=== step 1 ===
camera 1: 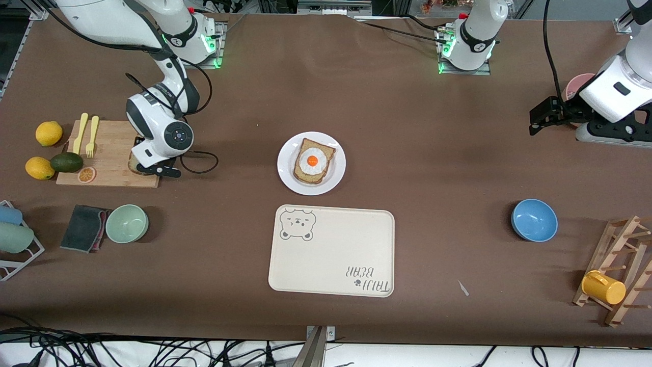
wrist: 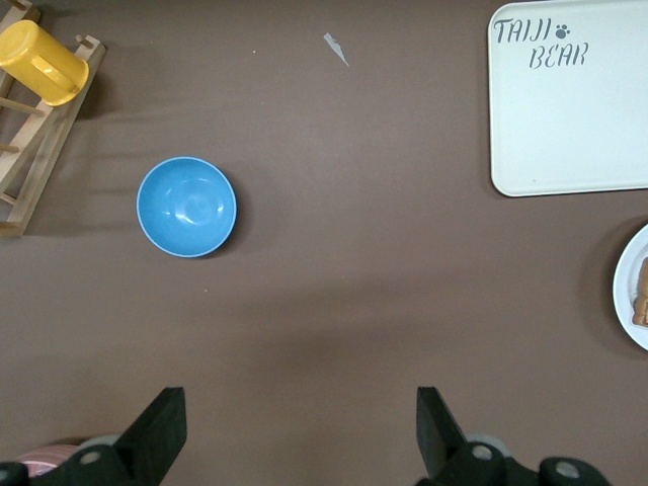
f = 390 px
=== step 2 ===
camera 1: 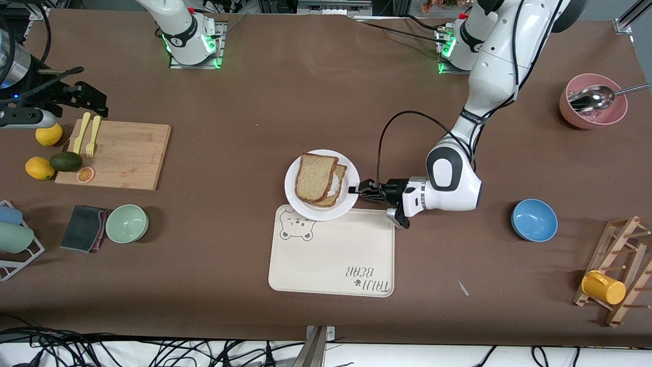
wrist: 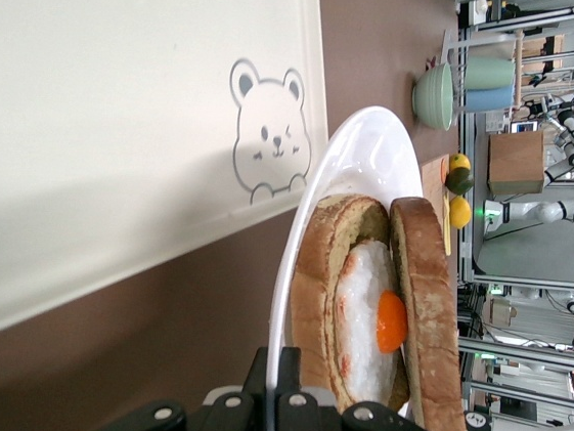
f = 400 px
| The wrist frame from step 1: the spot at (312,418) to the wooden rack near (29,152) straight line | 54.5 cm |
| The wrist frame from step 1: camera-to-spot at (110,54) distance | 55.2 cm |
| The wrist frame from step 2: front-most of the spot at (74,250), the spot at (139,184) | the spot at (74,250) |
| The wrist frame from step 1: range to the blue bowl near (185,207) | 56.2 cm |
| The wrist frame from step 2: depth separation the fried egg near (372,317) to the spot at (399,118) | 44.6 cm |
